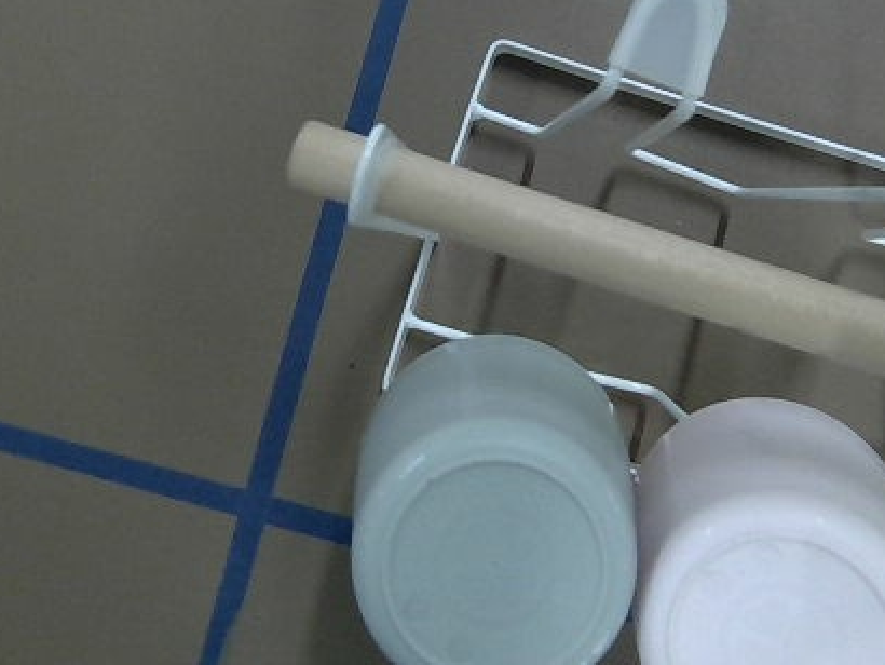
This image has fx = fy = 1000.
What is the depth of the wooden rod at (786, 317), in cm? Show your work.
Real size ≈ 1.3 cm
Edges: (779, 343), (800, 275)
Apparent size = √((800 - 779)² + (343 - 275)²) = 71 px
Depth = focal length × real size / apparent size = 1000 × 1.3 / 71 = 18.3 cm
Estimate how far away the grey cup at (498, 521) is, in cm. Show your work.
Real size ≈ 5.6 cm
Edges: (352, 521), (633, 521)
Apparent size = 633 - 352 = 281 px
Depth = focal length × real size / apparent size = 1000 × 5.6 / 281 = 19.9 cm
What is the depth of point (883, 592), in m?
0.192
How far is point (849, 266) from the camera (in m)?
0.354
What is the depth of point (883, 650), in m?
0.191
